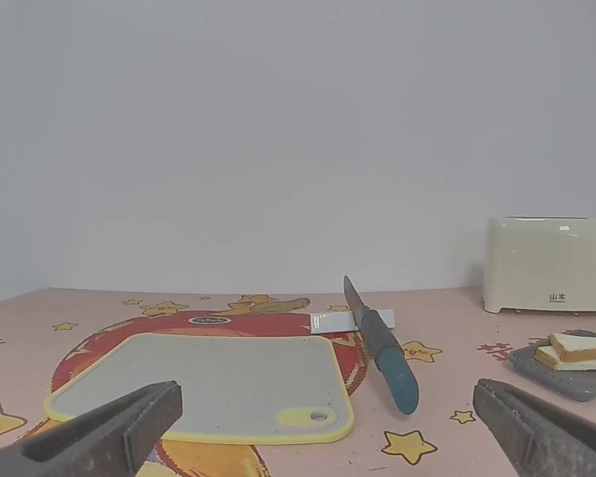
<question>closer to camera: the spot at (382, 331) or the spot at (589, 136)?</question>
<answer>The spot at (382, 331)</answer>
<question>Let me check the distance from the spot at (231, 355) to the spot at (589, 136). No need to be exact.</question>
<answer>103 cm</answer>
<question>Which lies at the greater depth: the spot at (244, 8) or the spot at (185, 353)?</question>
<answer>The spot at (244, 8)</answer>
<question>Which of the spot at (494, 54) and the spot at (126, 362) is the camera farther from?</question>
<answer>The spot at (494, 54)</answer>
